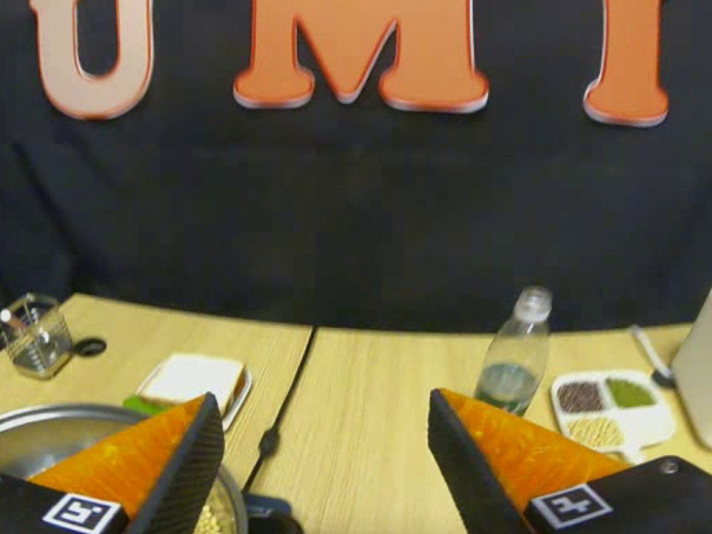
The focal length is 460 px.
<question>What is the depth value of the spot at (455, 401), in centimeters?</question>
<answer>I'd estimate 14.0 cm.</answer>
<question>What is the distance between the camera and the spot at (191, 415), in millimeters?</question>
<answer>It's about 129 mm away.</answer>
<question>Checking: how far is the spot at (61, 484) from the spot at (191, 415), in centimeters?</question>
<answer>Somewhere around 5.3 cm.</answer>
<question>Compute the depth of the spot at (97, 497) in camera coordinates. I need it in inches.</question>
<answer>About 3.1 in from the camera.</answer>
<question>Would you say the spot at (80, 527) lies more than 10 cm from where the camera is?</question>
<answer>no</answer>
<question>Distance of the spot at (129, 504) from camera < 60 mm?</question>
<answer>no</answer>
